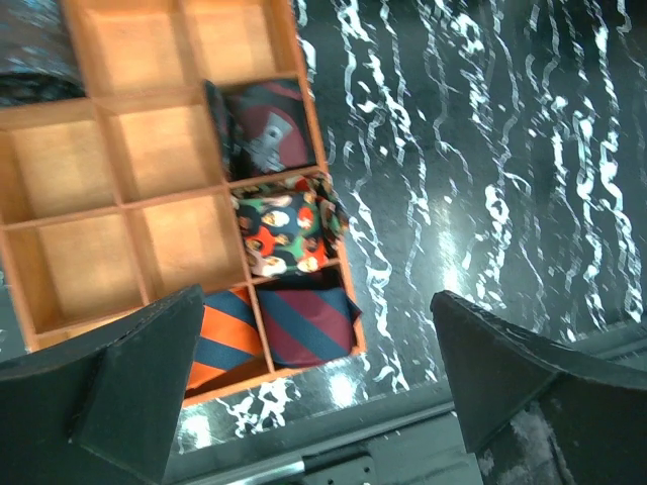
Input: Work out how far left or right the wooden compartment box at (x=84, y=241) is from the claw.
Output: Left 8.3 inches
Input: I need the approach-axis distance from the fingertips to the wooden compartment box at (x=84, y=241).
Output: Approximately 5.6 inches
